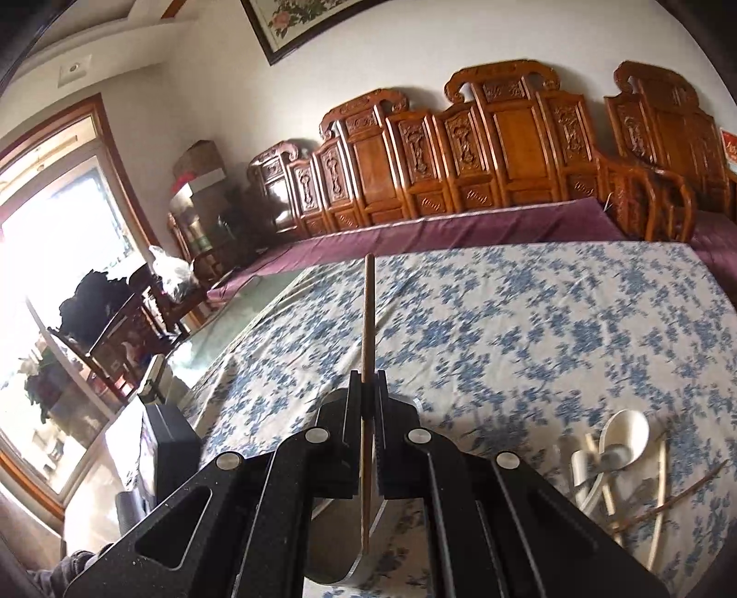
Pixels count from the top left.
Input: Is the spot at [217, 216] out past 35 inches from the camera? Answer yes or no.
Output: Yes.
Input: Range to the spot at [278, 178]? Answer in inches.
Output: 63.4 inches.
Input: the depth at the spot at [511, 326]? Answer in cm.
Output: 37.6 centimeters.
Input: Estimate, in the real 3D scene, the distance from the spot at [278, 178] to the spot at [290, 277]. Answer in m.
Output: 1.093 meters.
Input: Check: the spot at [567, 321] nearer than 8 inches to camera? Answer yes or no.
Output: No.
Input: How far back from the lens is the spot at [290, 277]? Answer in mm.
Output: 873 millimeters.
